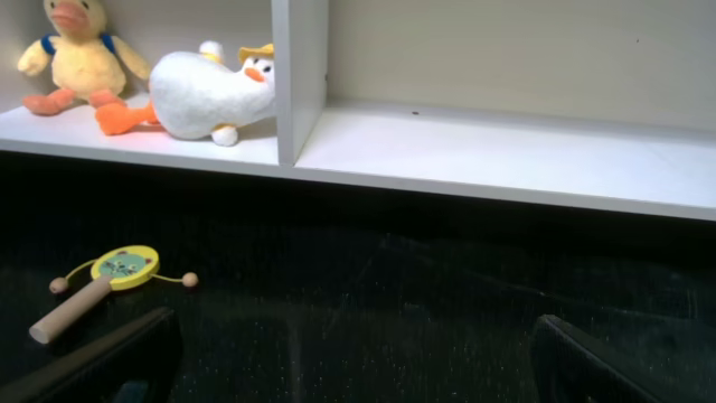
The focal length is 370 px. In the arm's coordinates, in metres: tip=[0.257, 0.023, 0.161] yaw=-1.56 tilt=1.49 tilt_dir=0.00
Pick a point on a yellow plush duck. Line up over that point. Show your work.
Yellow plush duck: pixel (74, 59)
Spot straight below the gripper: below the picture
Gap right in the picture ≈ -0.297 m
Gap up in the picture ≈ 0.326 m
Picture right, in the arm's axes = (cos(yaw), sin(yaw)) = (cos(-1.56), sin(-1.56)) = (0.011, -1.000)
Picture up, in the arm's axes = (-sin(yaw), cos(yaw)) = (1.000, 0.011)
Move = gap right × picture right + gap up × picture up = -0.297 × (0.011, -1.000) + 0.326 × (1.000, 0.011) = (0.323, 0.301) m
Goal = tip + move = (0.257, 0.023) + (0.323, 0.301) = (0.580, 0.324) m
Distance to move = √(0.323² + 0.301²) = 0.442 m
Already lined up (within 0.02 m)? 0.442 ≥ 0.02, so no
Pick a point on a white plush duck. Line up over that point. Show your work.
White plush duck: pixel (213, 94)
Spot straight below the gripper: below the picture
Gap right in the picture ≈ -0.129 m
Gap up in the picture ≈ 0.252 m
Picture right, in the arm's axes = (cos(yaw), sin(yaw)) = (cos(-1.56), sin(-1.56)) = (0.011, -1.000)
Picture up, in the arm's axes = (-sin(yaw), cos(yaw)) = (1.000, 0.011)
Move = gap right × picture right + gap up × picture up = -0.129 × (0.011, -1.000) + 0.252 × (1.000, 0.011) = (0.251, 0.132) m
Goal = tip + move = (0.257, 0.023) + (0.251, 0.132) = (0.508, 0.155) m
Distance to move = √(0.251² + 0.132²) = 0.284 m
Already lined up (within 0.02 m)? 0.284 ≥ 0.02, so no
